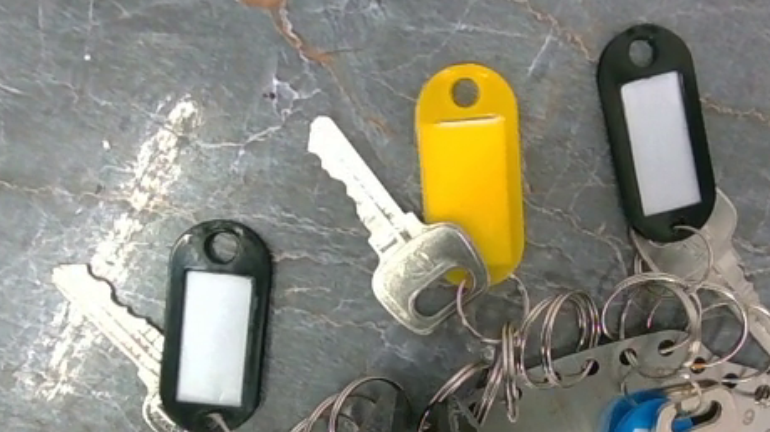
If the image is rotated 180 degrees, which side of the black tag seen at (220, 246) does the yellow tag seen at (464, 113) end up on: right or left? left
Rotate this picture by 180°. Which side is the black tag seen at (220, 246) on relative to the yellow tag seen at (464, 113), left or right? right
